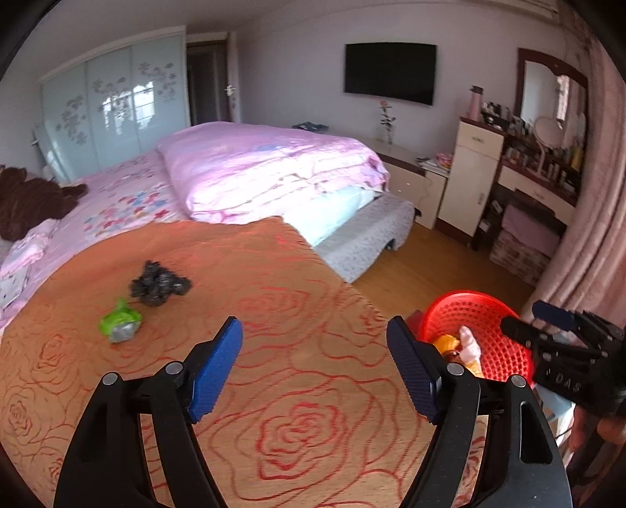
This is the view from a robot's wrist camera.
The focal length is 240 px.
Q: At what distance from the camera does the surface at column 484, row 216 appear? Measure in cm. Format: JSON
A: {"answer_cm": 124.0}
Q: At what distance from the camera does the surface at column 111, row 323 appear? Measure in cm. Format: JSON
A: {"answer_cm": 17.7}
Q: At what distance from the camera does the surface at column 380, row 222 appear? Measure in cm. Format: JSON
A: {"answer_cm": 101.3}
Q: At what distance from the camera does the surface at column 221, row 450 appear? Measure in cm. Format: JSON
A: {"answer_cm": 12.9}
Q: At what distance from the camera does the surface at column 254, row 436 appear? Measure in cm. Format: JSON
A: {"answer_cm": 14.2}
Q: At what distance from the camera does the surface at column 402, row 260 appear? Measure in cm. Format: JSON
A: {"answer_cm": 124.1}
